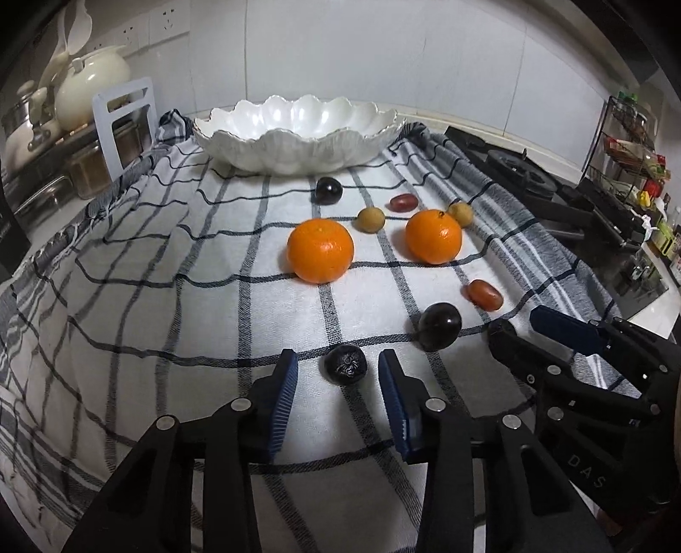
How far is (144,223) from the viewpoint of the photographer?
0.723ft

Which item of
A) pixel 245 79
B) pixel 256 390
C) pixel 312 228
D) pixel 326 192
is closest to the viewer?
pixel 256 390

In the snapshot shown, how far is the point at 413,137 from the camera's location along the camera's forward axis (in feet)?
1.260

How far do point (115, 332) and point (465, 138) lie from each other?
47.5 centimetres

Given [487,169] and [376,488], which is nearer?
[376,488]

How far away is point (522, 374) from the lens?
3.95 inches

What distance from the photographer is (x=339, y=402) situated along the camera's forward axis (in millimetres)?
126

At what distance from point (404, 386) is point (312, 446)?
2.29 inches

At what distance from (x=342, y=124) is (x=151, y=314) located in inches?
15.98

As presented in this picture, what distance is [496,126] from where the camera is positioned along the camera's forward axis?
0.459 meters

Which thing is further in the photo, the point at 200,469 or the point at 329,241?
the point at 329,241

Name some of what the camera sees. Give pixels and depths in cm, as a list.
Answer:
- checked cloth (170, 319): 14.8 cm
- small tan fruit (370, 219): 20.9 cm
- white scalloped bowl (298, 141): 21.0 cm
- small dark wrinkled berry (345, 365): 12.8 cm

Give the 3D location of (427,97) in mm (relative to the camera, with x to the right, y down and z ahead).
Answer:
(187, -397, 413)

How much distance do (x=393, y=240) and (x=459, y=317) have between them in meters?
0.097

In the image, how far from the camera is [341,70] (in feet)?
1.189

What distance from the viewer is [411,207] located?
244 millimetres

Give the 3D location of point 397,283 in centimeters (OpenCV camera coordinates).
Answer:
(4.3, -0.3, 18.3)

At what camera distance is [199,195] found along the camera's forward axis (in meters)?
0.238
